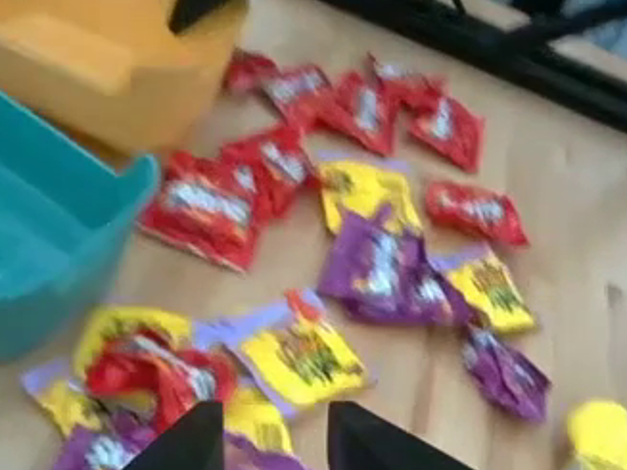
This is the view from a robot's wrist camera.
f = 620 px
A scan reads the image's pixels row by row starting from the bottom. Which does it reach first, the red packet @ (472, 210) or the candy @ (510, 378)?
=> the candy
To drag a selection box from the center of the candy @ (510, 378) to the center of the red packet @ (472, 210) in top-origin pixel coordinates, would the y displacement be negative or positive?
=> negative
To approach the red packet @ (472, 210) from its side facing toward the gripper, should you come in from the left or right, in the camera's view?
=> left
